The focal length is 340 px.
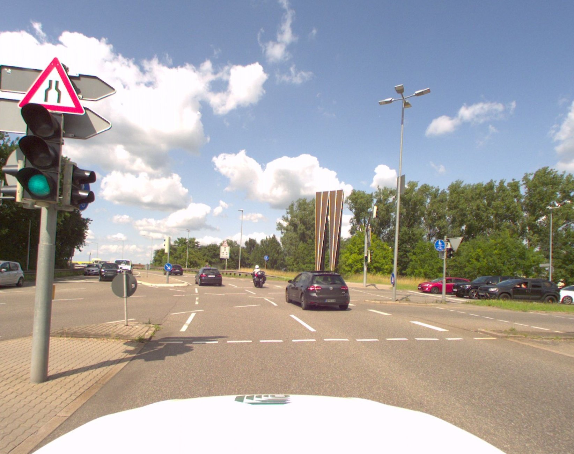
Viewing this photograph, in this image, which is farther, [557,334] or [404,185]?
[404,185]

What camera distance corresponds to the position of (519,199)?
86.1m

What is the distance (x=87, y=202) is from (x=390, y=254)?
76.0m

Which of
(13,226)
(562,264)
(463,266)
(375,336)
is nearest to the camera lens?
(375,336)

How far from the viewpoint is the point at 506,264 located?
64.6m

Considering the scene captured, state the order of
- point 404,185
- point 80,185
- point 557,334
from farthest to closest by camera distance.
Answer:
point 404,185
point 557,334
point 80,185

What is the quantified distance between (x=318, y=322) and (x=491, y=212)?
284 ft

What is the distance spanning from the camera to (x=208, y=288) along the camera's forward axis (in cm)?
2232

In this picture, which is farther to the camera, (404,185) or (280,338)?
(404,185)

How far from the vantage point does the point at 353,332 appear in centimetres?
824

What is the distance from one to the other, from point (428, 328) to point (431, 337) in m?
1.25

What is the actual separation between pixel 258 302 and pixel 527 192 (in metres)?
85.7

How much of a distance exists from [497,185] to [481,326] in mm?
87730

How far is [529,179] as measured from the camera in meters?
86.8

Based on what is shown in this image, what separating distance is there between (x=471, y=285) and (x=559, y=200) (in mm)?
68618

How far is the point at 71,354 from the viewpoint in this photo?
16.9ft

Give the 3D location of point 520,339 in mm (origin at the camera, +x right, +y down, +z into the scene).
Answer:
(5174, 2532, 7852)

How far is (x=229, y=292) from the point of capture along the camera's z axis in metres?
19.9

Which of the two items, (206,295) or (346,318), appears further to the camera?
(206,295)

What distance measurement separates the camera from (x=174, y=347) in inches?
246

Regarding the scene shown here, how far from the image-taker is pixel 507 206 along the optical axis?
79.9 metres

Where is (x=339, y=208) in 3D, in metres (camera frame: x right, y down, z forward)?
(6.77, -2.17, 46.61)

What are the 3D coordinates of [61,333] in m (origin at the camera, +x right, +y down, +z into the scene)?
(-4.69, 2.16, 6.41)
